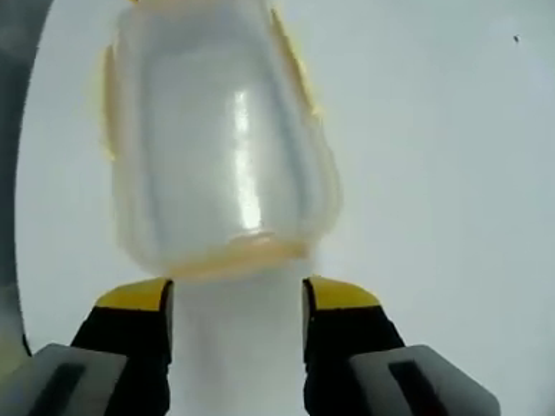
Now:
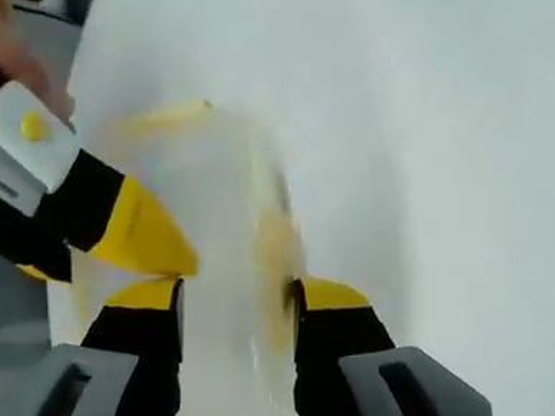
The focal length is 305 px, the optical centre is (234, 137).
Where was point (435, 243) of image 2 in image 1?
[388, 105]
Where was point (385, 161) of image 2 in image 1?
[337, 51]
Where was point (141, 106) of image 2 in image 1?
[126, 25]
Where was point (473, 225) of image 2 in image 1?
[414, 95]
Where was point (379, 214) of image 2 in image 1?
[340, 84]
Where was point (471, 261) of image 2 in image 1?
[420, 120]
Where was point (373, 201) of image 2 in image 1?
[333, 76]
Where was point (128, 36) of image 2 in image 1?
out of view
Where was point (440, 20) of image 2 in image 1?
out of view
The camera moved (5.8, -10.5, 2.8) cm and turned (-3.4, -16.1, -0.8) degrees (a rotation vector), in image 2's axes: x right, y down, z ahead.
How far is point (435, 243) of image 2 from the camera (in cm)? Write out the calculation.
Same point in image 1: (388, 105)
Lens distortion: too large to triangulate
Estimated depth: about 15.7 cm
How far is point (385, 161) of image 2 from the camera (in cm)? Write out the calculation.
Same point in image 1: (337, 51)
Lens distortion: too large to triangulate
Estimated depth: about 18.6 cm
